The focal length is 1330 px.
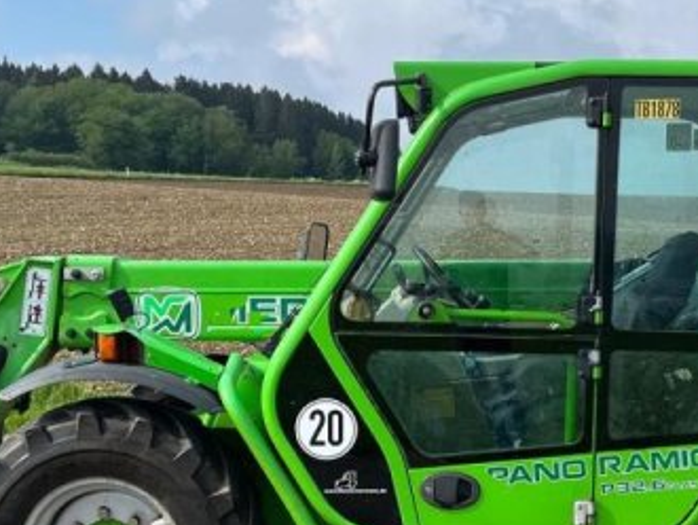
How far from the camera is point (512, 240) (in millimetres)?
4376

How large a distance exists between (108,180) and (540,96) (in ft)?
178

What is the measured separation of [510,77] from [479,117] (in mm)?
165

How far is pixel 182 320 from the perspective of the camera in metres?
5.05

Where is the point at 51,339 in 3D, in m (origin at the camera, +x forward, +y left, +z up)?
(5.06, 1.12, -0.29)

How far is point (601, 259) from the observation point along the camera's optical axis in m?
4.26

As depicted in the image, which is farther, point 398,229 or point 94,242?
point 94,242

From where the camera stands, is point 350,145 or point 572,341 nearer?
point 572,341

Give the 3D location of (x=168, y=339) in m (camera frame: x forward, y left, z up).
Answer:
(4.94, 0.67, -0.29)

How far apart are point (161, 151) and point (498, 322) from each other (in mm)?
75732

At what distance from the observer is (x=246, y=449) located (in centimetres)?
467

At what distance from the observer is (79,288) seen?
5.08m

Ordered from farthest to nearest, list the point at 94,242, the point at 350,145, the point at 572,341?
the point at 94,242, the point at 350,145, the point at 572,341

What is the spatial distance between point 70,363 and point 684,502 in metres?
2.16

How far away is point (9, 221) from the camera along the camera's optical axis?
32.3 meters

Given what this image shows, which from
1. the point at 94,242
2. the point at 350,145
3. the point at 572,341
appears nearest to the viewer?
the point at 572,341

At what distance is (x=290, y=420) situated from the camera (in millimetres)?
4381

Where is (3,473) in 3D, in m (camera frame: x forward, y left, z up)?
(4.43, 1.15, -0.70)

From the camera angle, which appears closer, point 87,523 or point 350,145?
point 87,523

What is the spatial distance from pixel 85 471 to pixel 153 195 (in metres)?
41.2

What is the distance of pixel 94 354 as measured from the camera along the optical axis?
16.4 ft

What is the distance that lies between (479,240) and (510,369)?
0.44 meters

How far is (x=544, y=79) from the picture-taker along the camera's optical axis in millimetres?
4289
